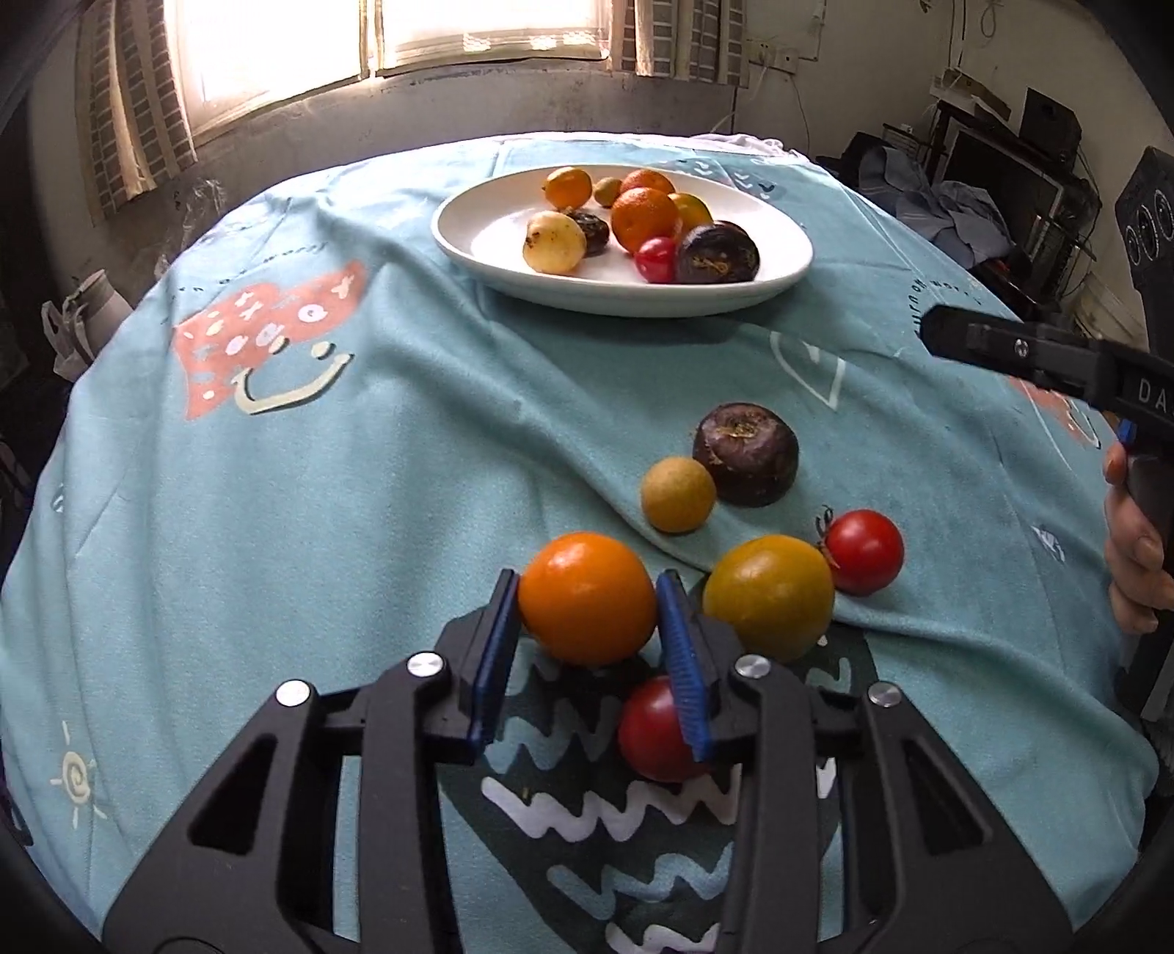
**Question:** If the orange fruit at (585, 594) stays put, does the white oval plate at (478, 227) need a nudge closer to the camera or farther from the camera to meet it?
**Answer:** Closer

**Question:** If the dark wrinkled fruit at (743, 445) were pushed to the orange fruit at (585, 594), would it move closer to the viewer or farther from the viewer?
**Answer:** Closer

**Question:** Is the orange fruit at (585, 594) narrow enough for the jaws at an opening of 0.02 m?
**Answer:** No

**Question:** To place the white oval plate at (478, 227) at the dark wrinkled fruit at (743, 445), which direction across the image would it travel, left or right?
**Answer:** Right

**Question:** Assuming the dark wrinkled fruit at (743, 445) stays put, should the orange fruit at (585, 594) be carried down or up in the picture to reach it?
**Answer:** Up

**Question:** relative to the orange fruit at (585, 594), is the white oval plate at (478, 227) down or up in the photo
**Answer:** Up

